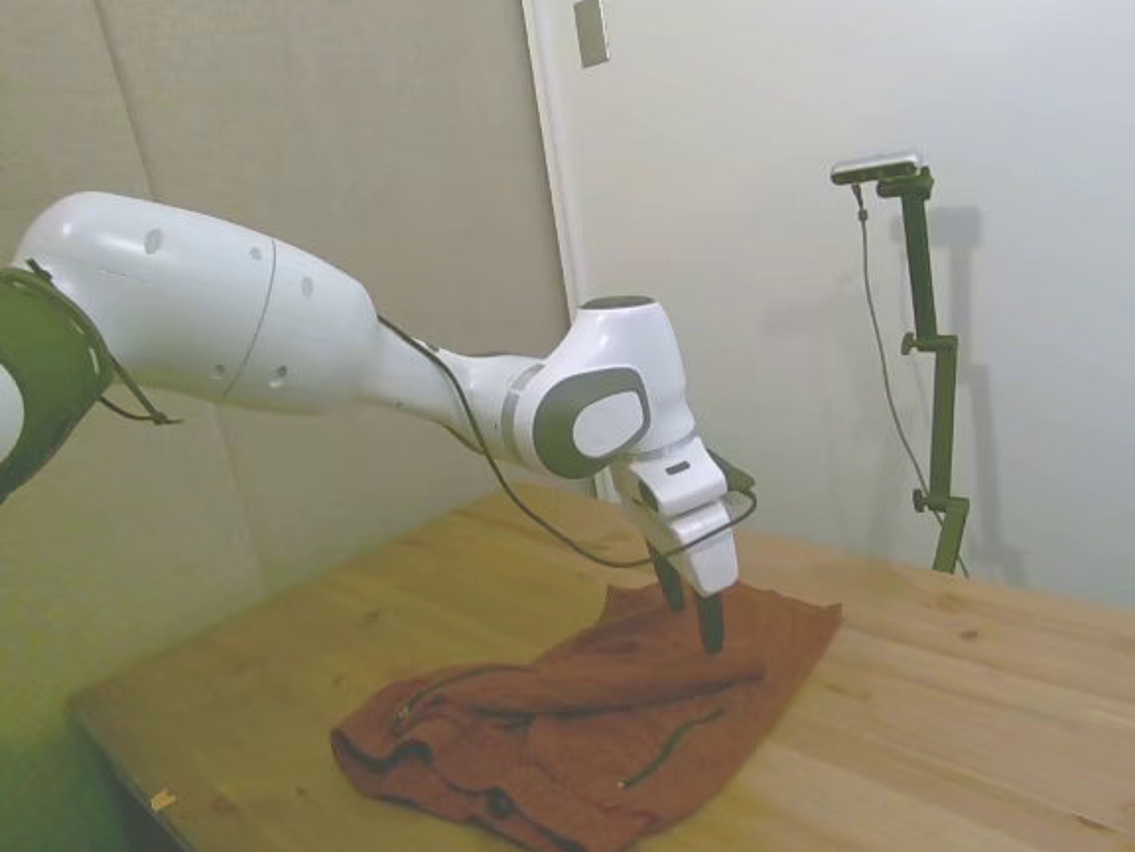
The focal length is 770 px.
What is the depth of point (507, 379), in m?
0.649
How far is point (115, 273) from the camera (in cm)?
40.3
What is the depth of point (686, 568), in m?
0.686
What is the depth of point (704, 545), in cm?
65.1
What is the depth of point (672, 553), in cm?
71.2
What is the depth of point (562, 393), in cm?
59.9
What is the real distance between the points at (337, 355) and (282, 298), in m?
0.047
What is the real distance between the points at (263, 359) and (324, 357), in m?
0.034
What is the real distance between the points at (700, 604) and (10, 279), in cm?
55.4
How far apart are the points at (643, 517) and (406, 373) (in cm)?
27.9
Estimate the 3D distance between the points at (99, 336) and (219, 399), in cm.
8.3
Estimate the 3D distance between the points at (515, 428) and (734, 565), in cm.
22.1
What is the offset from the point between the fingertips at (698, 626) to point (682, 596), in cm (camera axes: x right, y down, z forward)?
-1.4, -2.1, 3.3
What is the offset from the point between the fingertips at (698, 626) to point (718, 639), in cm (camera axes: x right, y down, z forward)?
1.4, -0.1, -4.9
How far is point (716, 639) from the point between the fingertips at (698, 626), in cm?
5.2
